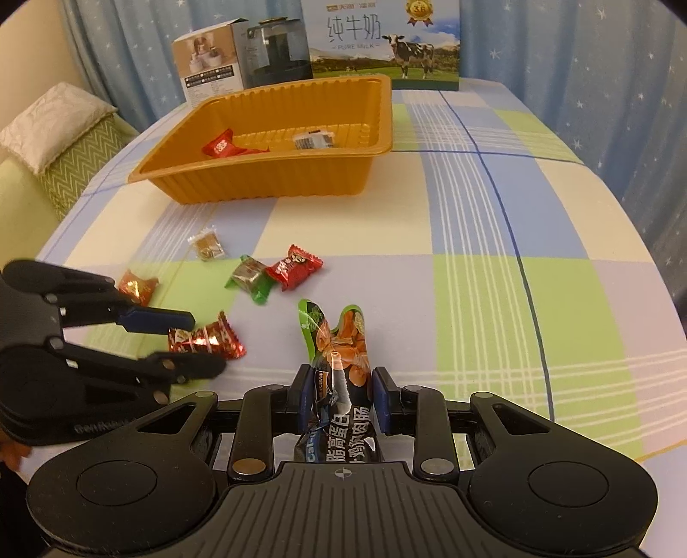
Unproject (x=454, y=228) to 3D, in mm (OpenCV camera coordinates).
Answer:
(97, -59, 261)

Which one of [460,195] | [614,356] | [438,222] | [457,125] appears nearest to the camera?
[614,356]

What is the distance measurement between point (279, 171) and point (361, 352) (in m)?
0.198

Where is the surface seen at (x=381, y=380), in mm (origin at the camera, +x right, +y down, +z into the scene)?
(15, 32, 120)

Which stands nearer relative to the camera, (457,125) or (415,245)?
(415,245)

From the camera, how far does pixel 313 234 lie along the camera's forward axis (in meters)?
0.274

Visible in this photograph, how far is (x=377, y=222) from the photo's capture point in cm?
27.4

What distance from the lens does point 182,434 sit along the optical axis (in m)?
0.064

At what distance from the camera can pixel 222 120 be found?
0.402 metres

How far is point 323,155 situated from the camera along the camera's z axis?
9.33 inches

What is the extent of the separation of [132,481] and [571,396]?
22.1 cm

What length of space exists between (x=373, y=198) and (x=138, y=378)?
0.818 feet

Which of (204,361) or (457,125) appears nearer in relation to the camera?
(204,361)

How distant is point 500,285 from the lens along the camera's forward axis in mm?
220

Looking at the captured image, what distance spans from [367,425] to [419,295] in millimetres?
120

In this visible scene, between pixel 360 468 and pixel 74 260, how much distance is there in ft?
1.439

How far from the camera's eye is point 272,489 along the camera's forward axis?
0.051 meters

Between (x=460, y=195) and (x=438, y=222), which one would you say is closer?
(x=438, y=222)

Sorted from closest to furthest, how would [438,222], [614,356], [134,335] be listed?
[614,356], [134,335], [438,222]

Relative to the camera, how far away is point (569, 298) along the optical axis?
0.204 metres

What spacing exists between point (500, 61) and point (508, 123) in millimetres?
353

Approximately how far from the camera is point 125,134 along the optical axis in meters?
1.027

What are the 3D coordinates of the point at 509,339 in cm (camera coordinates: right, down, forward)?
(11.0, 2.8, 19.2)
